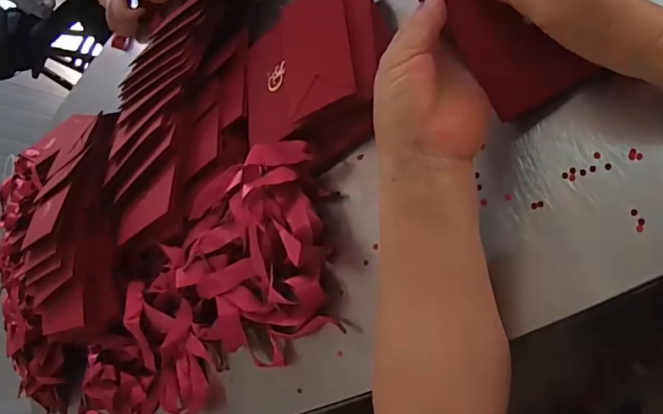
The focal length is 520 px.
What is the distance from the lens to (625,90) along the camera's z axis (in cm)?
31.8

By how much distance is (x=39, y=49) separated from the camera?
1.92 metres

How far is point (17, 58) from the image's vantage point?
1816mm

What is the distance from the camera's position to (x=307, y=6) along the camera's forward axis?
486 millimetres

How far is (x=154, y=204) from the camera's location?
0.53 metres

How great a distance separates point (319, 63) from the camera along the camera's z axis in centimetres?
44.7

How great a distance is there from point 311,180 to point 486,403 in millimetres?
246

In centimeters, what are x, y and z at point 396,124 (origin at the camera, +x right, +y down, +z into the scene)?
(3.9, -5.1, 31.3)

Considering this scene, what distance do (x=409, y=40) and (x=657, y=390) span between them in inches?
37.86

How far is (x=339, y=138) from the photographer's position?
1.527 feet

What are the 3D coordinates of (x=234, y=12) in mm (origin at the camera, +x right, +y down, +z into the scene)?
(-120, -228, 579)

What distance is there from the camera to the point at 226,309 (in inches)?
19.08

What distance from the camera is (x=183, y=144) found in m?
0.55

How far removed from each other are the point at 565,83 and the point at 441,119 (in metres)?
0.10

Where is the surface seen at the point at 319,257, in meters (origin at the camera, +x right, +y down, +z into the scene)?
(-0.011, 0.044, 0.448)
